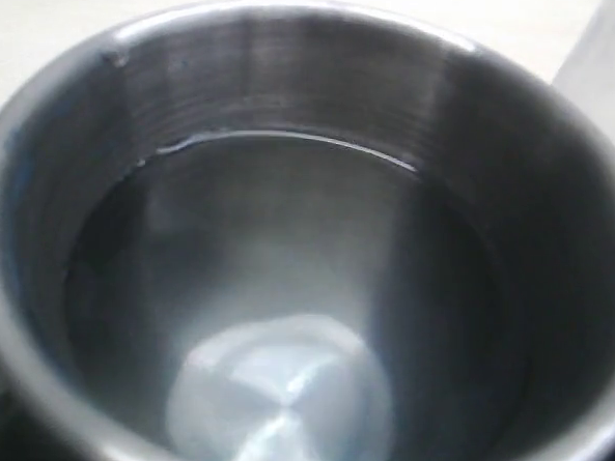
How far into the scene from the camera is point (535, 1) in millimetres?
387

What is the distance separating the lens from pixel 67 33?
0.278 m

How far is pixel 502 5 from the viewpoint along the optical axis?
14.78 inches

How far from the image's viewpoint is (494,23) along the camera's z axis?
0.357 metres

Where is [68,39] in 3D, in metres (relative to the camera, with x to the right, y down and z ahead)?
(-0.130, -0.104, 0.275)

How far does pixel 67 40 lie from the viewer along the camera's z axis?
274 millimetres

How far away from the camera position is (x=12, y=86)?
0.246 m

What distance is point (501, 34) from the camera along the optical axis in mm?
348

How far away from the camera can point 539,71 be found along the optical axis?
32.7 centimetres

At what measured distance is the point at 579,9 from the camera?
15.38 inches

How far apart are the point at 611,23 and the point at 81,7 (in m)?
0.276

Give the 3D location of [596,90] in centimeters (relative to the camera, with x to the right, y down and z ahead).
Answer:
(8.1, -3.9, 14.4)

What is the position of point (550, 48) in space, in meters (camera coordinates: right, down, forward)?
(0.165, -0.124, 0.348)
